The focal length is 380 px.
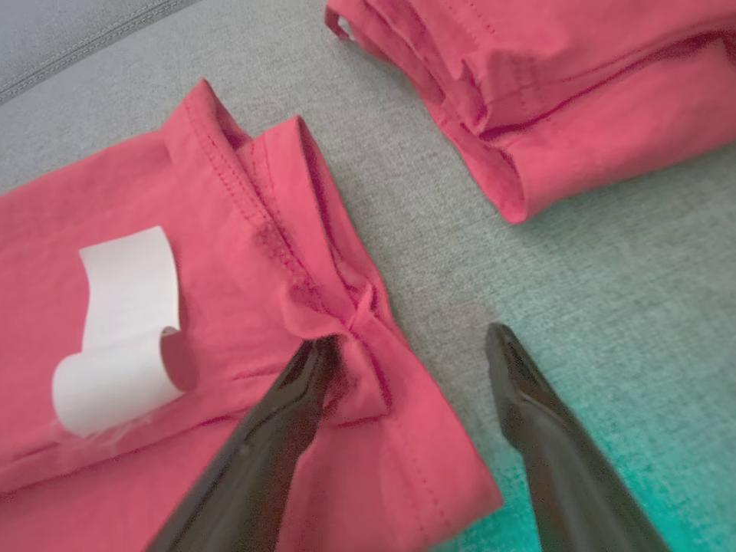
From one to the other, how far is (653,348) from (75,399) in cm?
13.9

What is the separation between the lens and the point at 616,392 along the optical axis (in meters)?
0.08

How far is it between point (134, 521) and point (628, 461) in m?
0.12

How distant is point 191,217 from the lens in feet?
0.41

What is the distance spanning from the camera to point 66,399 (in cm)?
9.3

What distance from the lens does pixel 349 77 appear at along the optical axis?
0.503 ft

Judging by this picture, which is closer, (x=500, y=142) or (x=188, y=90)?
(x=500, y=142)

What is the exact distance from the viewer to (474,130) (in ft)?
0.37

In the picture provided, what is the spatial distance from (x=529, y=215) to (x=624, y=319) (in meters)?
0.04

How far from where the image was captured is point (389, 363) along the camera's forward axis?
9.4cm

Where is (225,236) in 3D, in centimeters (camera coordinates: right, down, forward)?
(-3.9, -1.1, 11.0)

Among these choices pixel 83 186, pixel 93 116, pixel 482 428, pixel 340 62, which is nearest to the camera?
pixel 482 428

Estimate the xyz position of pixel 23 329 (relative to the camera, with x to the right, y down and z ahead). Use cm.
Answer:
(-11.0, 1.7, 12.6)

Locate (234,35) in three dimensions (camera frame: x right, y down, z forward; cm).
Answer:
(-6.4, -11.7, 19.8)

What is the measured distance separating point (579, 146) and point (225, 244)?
0.10m

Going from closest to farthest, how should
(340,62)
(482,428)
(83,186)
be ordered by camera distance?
(482,428), (83,186), (340,62)

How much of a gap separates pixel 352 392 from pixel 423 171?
0.07 meters

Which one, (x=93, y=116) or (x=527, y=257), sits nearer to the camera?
(x=527, y=257)

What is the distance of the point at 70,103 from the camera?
0.21 m

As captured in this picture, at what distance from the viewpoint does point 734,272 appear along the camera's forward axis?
3.34 inches

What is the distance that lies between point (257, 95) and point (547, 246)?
129 millimetres

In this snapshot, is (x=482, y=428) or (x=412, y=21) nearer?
(x=482, y=428)

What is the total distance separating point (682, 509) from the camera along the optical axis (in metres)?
0.07
